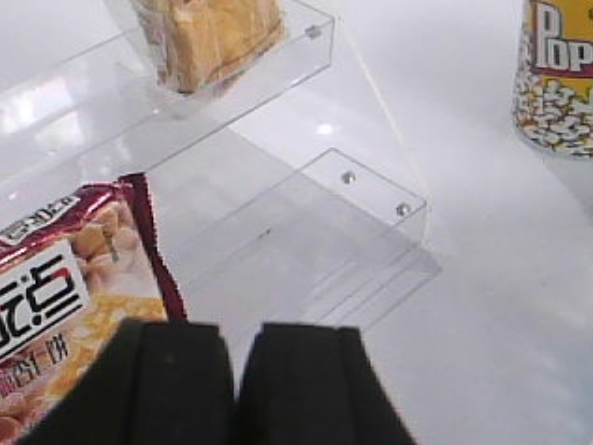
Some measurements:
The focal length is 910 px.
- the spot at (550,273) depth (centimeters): 55.6
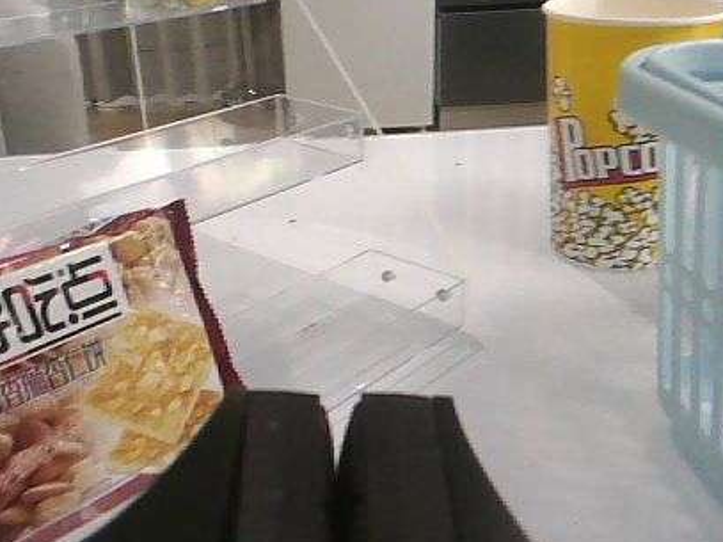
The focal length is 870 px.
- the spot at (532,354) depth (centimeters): 52.0
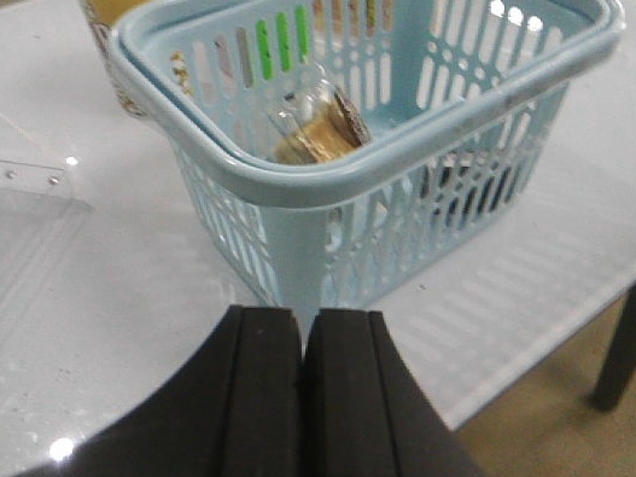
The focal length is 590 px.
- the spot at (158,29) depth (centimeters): 41.9
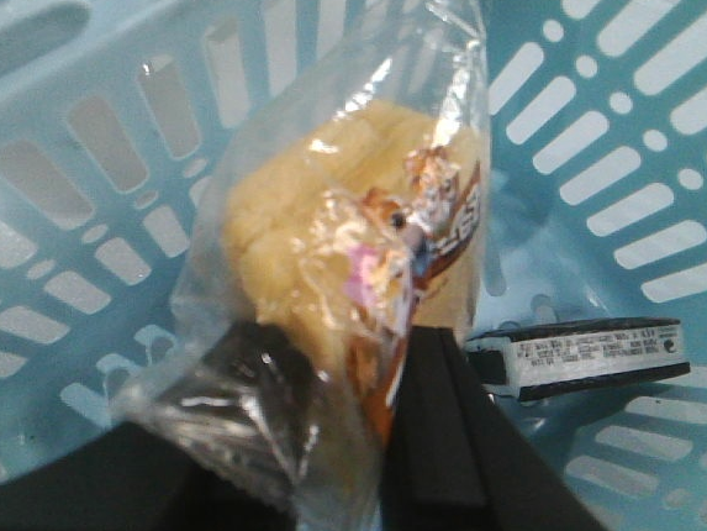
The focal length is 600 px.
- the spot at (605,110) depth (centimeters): 23.7
